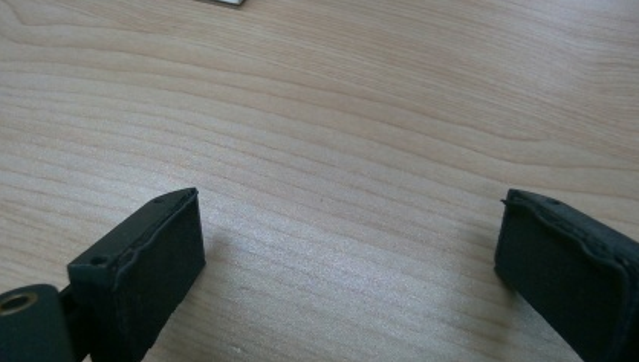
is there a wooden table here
Yes
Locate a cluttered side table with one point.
Not visible
